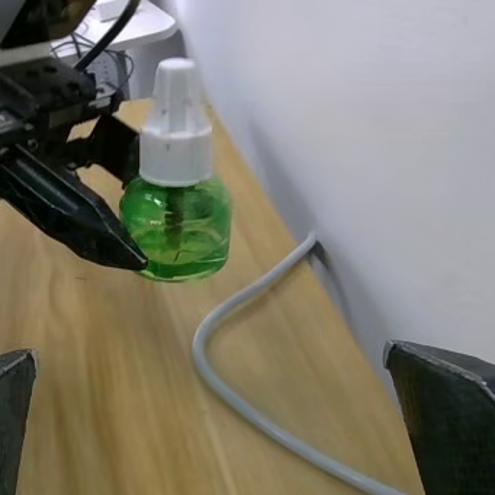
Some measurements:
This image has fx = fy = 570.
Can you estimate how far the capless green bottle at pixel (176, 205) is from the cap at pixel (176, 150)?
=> Approximately 21 millimeters.
